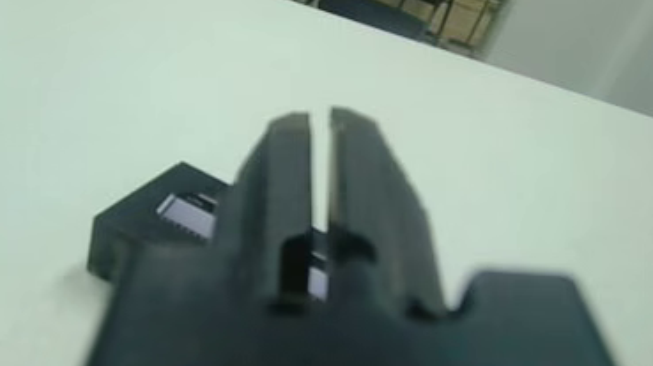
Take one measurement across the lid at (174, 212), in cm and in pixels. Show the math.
True size ~ 5.8 cm
Opposite edges: (88, 267), (223, 182)
Size in pixels = sqrt((223 - 88)**2 + (267 - 182)**2) = 160 px
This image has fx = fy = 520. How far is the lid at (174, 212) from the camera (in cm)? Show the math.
Depth = focal length * true size / size in pixels = 520 * 5.8 / 160 = 18.9 cm
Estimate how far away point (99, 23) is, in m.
0.388
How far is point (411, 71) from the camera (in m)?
0.532
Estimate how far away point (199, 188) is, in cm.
20.5
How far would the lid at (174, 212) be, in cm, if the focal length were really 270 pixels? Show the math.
Depth = focal length * true size / size in pixels = 270 * 5.8 / 160 = 9.8 cm
